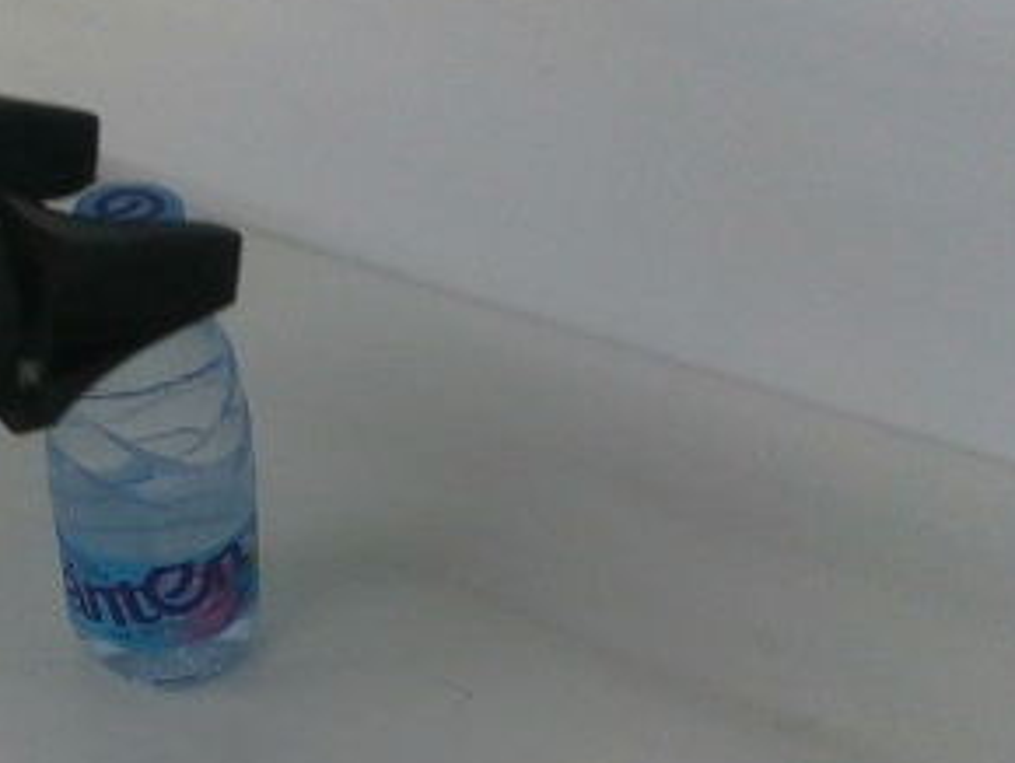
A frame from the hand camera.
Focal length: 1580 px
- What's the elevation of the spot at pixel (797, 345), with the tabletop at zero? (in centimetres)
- It's 1.6 centimeters up.
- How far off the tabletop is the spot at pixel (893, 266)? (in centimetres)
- Its height is 6.2 centimeters.
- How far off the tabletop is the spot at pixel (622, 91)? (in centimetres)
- Its height is 10.5 centimeters.
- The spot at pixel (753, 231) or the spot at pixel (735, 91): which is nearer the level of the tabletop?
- The spot at pixel (753, 231) is lower.
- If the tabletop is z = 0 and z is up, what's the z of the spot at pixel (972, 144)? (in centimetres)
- It's 11.8 centimeters up.
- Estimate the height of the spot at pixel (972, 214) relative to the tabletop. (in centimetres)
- Its height is 9.2 centimeters.
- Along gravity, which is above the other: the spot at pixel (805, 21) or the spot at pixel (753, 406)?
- The spot at pixel (805, 21) is higher.
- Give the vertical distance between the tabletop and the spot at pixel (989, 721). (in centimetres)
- It's 0.0 centimeters up.
